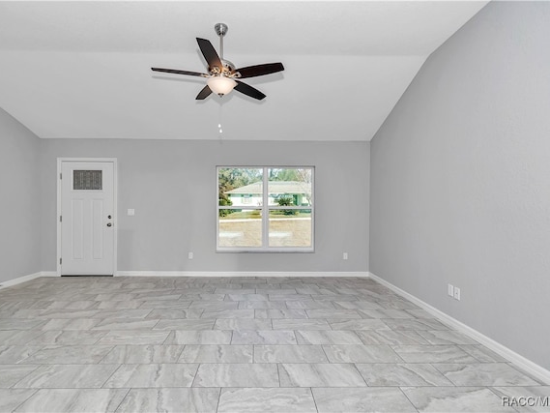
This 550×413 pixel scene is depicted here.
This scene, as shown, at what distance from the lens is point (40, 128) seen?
5100 millimetres

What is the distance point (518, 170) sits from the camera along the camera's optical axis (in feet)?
8.14

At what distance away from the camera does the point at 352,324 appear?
10.8ft

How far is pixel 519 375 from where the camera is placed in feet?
7.59

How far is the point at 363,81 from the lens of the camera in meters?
4.25

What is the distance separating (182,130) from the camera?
17.3 feet

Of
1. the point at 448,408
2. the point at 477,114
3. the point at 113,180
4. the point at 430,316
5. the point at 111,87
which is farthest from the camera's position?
the point at 113,180

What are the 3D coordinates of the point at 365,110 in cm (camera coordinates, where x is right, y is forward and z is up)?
(141, 487, 150)

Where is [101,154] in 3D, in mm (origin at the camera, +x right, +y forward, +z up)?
(-3127, 5441, 942)

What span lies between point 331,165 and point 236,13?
10.8ft

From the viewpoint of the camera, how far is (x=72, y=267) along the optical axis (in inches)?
213

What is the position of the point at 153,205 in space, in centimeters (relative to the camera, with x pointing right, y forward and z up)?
(-221, 550, 2)

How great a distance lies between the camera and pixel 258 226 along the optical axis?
5.74 m

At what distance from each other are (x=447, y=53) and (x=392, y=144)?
153 centimetres

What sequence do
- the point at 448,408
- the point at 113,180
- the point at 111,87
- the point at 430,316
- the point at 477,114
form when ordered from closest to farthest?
the point at 448,408, the point at 477,114, the point at 430,316, the point at 111,87, the point at 113,180

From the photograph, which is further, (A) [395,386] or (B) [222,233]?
(B) [222,233]

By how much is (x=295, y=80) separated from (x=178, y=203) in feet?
9.65

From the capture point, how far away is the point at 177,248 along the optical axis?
5519mm

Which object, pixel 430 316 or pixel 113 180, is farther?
pixel 113 180

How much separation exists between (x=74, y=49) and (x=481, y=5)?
14.2ft

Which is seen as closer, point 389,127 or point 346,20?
point 346,20

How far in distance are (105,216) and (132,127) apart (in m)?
1.68

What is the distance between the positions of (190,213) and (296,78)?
293 centimetres
